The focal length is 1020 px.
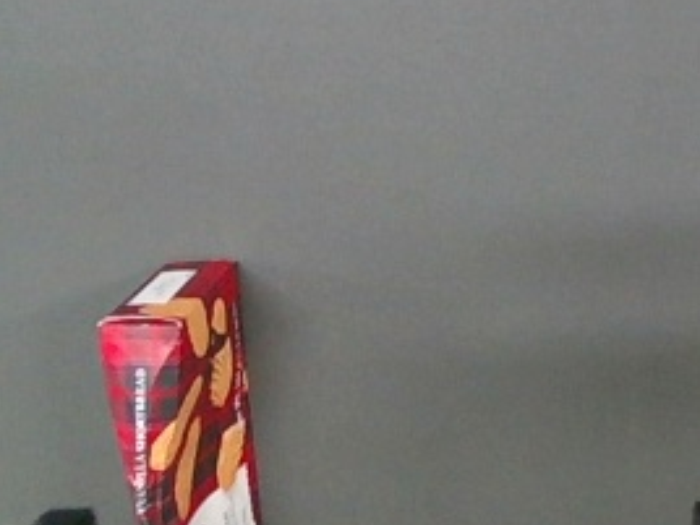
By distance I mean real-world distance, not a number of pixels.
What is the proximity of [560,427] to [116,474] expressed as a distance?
0.880ft

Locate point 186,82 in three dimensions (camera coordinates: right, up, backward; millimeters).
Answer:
(-89, 100, -568)

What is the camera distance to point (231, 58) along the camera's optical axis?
22.14 inches

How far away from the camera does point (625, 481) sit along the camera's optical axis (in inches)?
23.78

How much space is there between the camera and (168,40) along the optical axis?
1.849 ft

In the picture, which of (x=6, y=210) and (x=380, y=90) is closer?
(x=380, y=90)

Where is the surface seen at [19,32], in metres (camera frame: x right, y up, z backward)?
(-0.180, 0.127, -0.572)

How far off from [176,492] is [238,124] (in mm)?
198

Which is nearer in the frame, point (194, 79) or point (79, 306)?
point (194, 79)

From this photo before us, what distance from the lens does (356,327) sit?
1.957 ft

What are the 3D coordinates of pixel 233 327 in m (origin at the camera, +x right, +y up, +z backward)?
(-0.064, -0.036, -0.585)

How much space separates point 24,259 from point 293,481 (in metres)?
0.20

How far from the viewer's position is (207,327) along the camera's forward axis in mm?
544

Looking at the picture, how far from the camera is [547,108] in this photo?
0.55 meters

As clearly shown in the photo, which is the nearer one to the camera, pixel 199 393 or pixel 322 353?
pixel 199 393

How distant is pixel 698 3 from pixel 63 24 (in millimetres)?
347

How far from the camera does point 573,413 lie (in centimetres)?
59.6

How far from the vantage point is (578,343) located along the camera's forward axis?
58.4cm

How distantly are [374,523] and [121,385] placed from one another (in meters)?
0.20

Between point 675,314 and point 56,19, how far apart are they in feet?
1.26

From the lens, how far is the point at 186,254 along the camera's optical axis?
59.6cm
